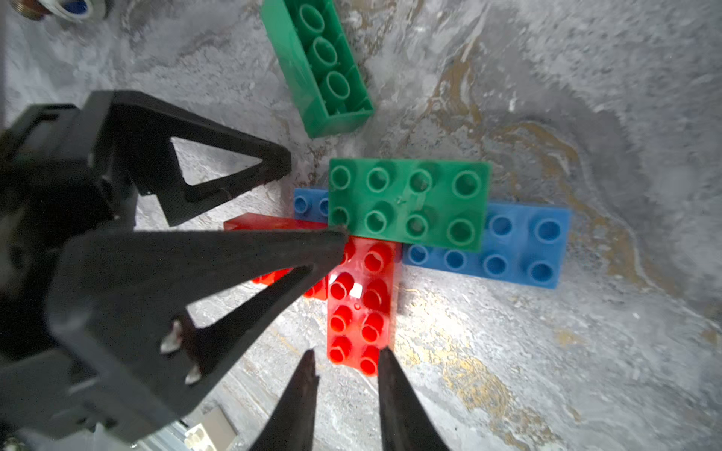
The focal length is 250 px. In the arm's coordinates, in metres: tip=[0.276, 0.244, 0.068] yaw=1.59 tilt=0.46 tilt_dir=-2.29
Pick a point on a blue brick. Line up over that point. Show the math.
Blue brick: at (520, 256)
Spot straight below the gripper: (372, 325)
Gap right in the image ≈ 0.059 m
Gap up in the image ≈ 0.037 m
Image right, in the arm's axes = (cos(yaw), sin(yaw)) = (cos(1.59), sin(1.59)) = (-0.019, 1.000)
Image up, in the arm's axes = (-sin(yaw), cos(yaw)) = (-1.000, -0.019)
Move = gap right × image right + gap up × image up = 0.059 × (-0.019, 1.000) + 0.037 × (-1.000, -0.019) = (-0.038, 0.058) m
Target = tip + move = (0.276, 0.244) + (-0.038, 0.058) = (0.238, 0.302) m
Length of the move = √((-0.038)² + 0.058²) = 0.069 m
Already lined up (within 0.02 m)? 0.069 ≥ 0.02, so no
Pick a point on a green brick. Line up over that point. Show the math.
Green brick: at (407, 201)
Spot straight below the gripper: (372, 325)
Gap right in the image ≈ 0.015 m
Gap up in the image ≈ 0.057 m
Image right, in the arm's axes = (cos(yaw), sin(yaw)) = (cos(1.59), sin(1.59)) = (-0.019, 1.000)
Image up, in the arm's axes = (-sin(yaw), cos(yaw)) = (-1.000, -0.019)
Move = gap right × image right + gap up × image up = 0.015 × (-0.019, 1.000) + 0.057 × (-1.000, -0.019) = (-0.057, 0.014) m
Target = tip + move = (0.276, 0.244) + (-0.057, 0.014) = (0.219, 0.258) m
Length of the move = √((-0.057)² + 0.014²) = 0.059 m
Already lined up (within 0.02 m)? 0.059 ≥ 0.02, so no
